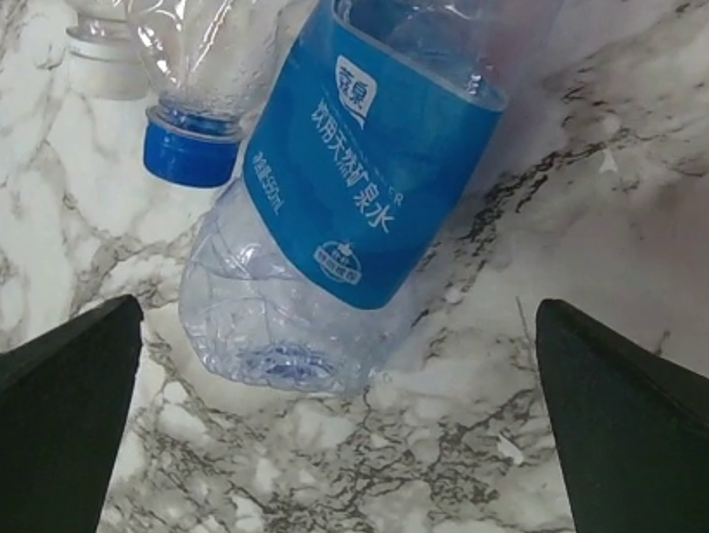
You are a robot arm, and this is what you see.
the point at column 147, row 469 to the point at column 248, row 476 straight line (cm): 8
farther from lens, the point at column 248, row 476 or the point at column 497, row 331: point at column 248, row 476
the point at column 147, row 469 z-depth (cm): 33
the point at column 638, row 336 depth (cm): 17
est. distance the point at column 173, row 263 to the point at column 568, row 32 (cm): 19
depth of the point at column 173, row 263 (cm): 29
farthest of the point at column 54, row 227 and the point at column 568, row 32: point at column 54, row 227
